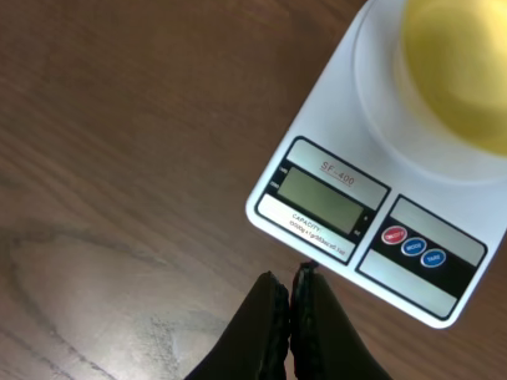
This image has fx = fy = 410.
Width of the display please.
1.8 centimeters
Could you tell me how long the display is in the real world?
5.1 centimeters
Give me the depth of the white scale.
25.1 centimeters
